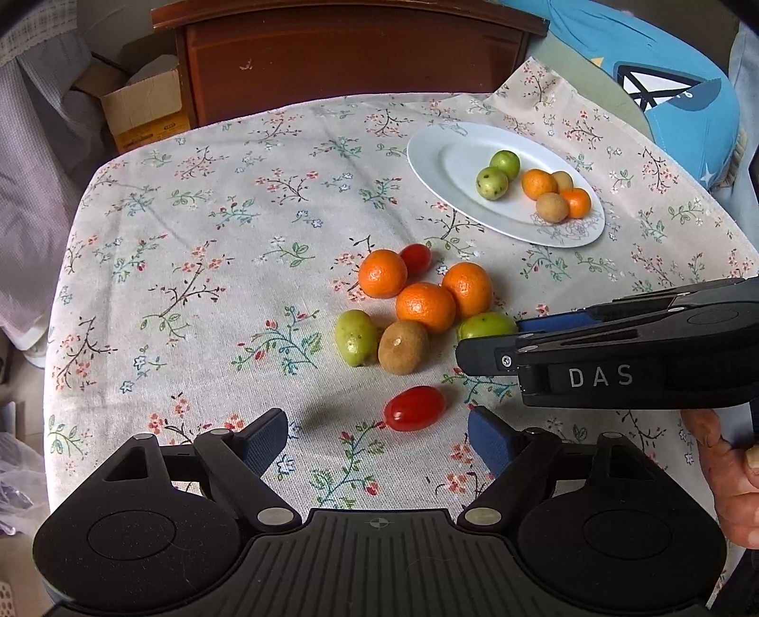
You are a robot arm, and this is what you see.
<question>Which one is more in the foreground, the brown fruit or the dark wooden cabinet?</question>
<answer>brown fruit</answer>
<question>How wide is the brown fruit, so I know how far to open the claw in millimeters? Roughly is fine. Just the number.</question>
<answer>26</answer>
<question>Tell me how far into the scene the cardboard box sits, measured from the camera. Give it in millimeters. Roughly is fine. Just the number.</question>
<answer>350</answer>
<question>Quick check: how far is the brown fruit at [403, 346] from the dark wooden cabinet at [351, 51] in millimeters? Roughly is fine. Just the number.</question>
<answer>364</answer>
